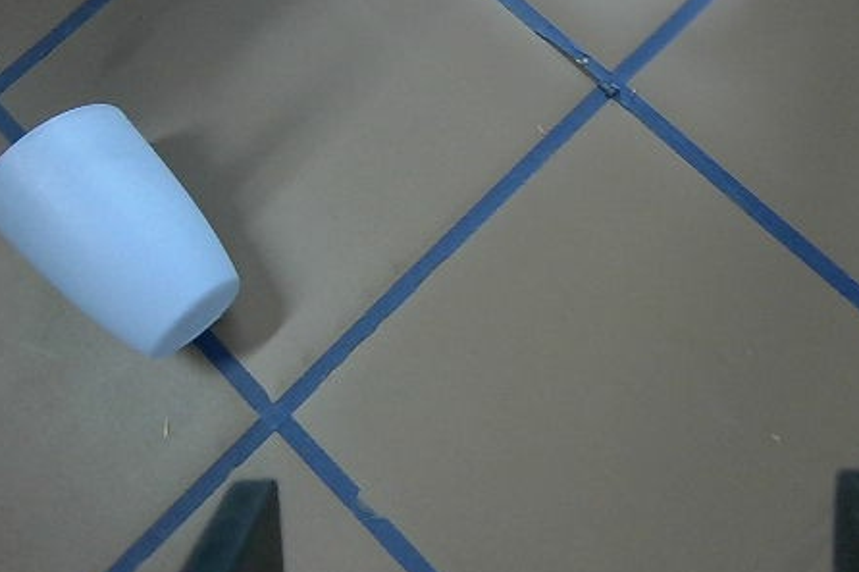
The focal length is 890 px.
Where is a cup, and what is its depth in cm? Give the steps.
Position in the image: (81, 193)
Edges: (28, 134), (199, 334)
Size in the image = √((199 - 28)² + (334 - 134)²) = 263 px
Physical size ≈ 11.6 cm
Depth = focal length · physical size / size in the image = 890 · 11.6 / 263 = 39.3 cm
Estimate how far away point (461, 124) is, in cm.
47.2
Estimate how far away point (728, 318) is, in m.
0.440
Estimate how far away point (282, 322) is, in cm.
44.6
